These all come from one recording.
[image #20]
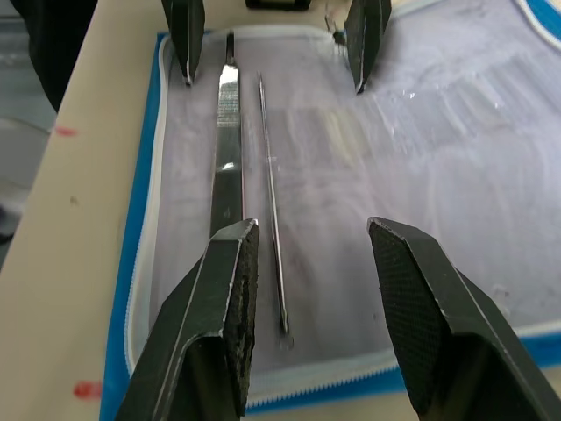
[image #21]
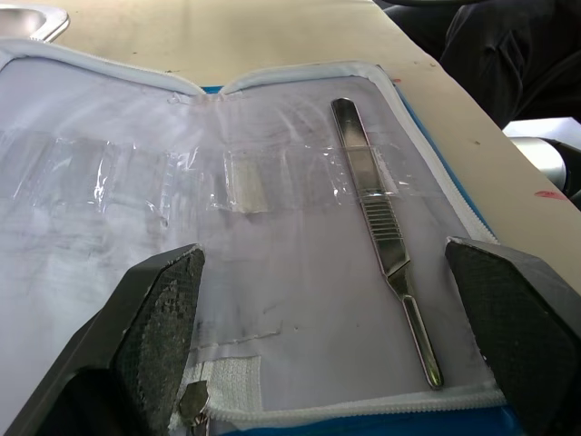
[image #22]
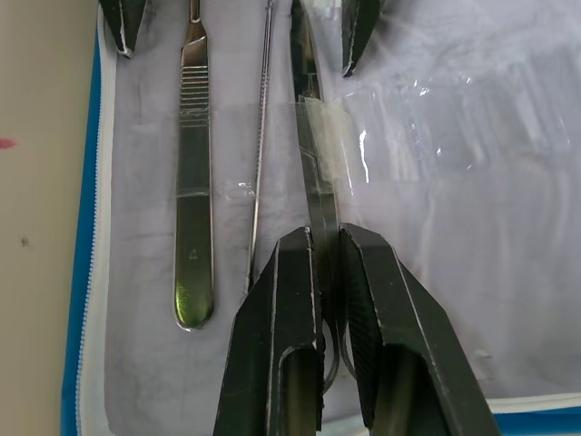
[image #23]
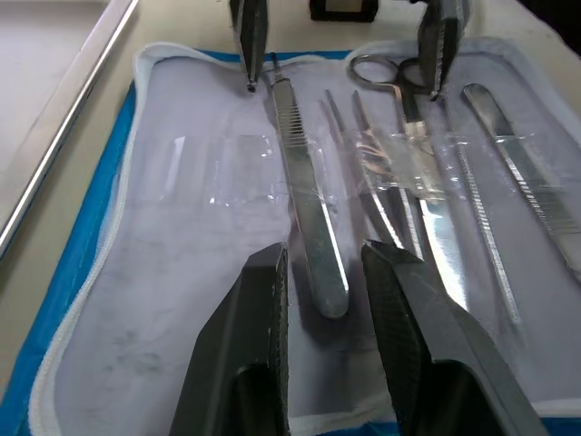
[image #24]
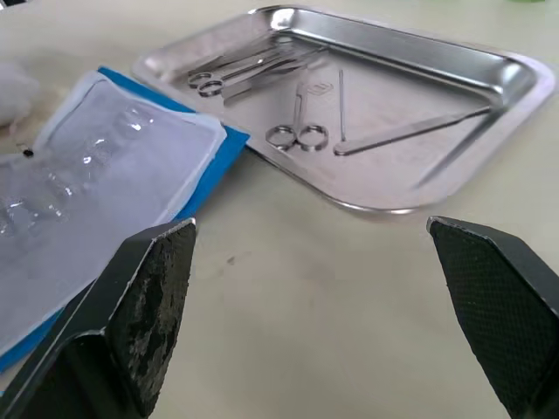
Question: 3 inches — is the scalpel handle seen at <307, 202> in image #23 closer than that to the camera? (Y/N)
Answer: N

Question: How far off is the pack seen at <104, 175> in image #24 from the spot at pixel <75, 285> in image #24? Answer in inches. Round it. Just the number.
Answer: 3

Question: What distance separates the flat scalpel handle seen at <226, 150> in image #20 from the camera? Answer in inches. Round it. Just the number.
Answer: 5

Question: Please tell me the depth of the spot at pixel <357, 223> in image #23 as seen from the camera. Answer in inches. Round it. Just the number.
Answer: 4

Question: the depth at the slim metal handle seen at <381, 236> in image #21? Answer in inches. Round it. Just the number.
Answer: 4

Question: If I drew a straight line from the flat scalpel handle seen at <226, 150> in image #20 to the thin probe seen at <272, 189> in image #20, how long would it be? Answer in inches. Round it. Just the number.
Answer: 1

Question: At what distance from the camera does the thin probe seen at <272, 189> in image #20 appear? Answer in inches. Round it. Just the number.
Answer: 5

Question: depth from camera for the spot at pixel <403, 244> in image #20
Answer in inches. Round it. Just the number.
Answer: 3

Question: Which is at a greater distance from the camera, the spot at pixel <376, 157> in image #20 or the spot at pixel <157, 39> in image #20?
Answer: spot at pixel <157, 39> in image #20

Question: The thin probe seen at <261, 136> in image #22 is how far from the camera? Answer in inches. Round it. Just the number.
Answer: 5

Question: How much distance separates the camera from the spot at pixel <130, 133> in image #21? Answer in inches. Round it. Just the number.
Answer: 6

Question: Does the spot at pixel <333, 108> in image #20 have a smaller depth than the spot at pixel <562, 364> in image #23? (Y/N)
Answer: N

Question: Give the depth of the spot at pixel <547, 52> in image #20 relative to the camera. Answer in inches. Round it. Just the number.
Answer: 6

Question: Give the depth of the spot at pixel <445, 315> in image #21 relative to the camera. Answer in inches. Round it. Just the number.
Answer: 4

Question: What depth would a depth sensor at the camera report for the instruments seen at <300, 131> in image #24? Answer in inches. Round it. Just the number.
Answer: 10

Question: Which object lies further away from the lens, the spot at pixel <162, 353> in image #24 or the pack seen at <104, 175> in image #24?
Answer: pack seen at <104, 175> in image #24

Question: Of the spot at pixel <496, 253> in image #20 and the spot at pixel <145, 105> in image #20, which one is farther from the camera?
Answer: spot at pixel <145, 105> in image #20

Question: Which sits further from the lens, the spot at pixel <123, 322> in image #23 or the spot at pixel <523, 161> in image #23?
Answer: spot at pixel <523, 161> in image #23

